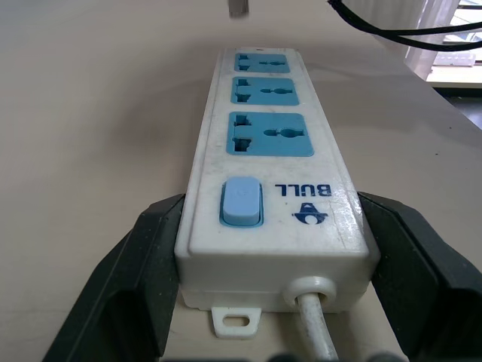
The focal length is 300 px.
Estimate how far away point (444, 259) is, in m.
0.06
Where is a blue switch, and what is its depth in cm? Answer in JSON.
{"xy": [242, 203], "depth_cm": 8.8}
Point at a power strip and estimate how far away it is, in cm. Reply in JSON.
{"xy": [275, 230], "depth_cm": 8.5}
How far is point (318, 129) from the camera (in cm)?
12.9
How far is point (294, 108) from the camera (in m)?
0.14
